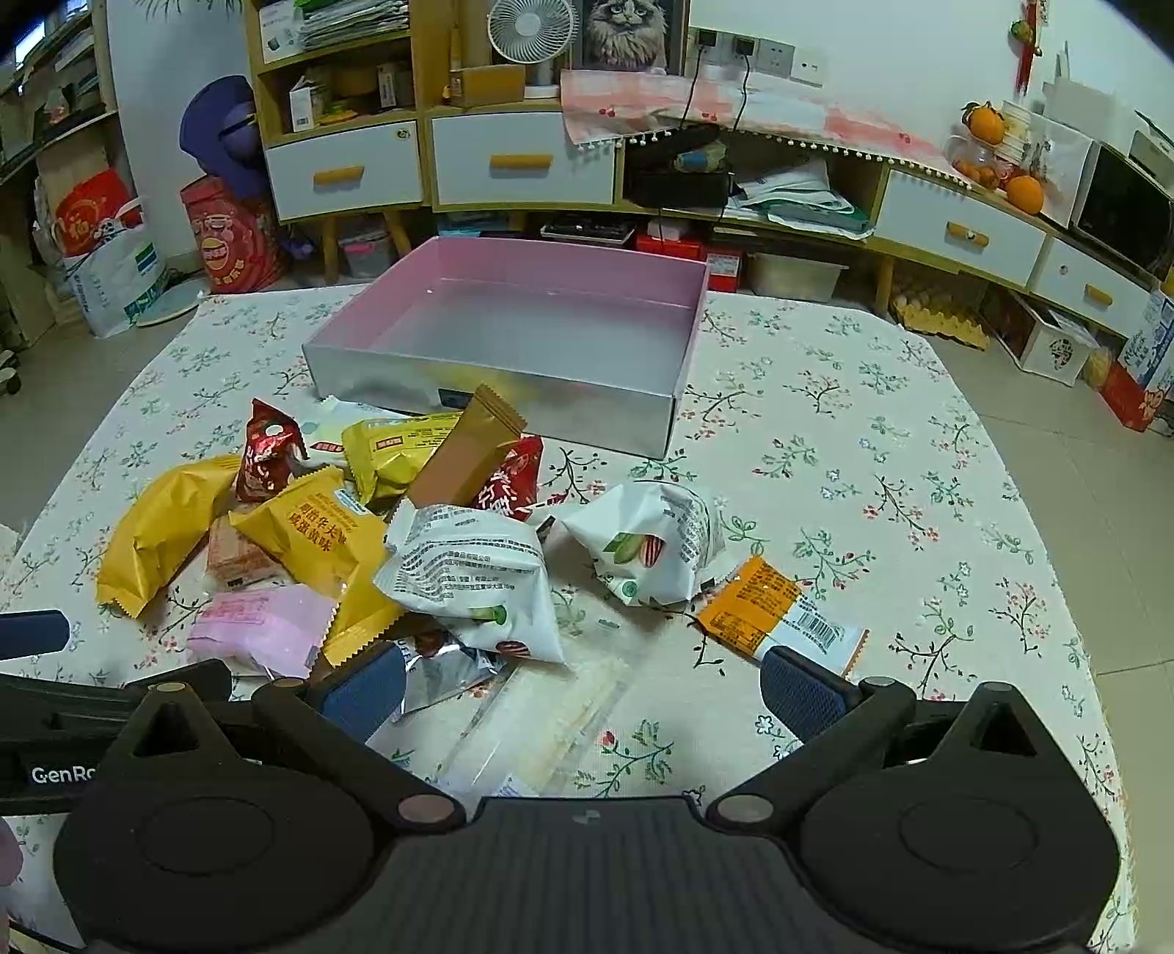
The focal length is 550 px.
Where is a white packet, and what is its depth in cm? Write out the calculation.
Pixel: (467, 568)
Opposite edges: (386, 561), (549, 593)
Span in pixels = √((549 - 386)² + (593 - 561)²) = 166 px
Real span ≈ 6.3 cm
Depth = focal length · real span / span in pixels = 550 · 6.3 / 166 = 20.9 cm
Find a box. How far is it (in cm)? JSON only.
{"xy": [585, 336], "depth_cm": 40.2}
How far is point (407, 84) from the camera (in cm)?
84.7
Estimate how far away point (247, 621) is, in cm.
19.2
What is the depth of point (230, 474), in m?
0.271
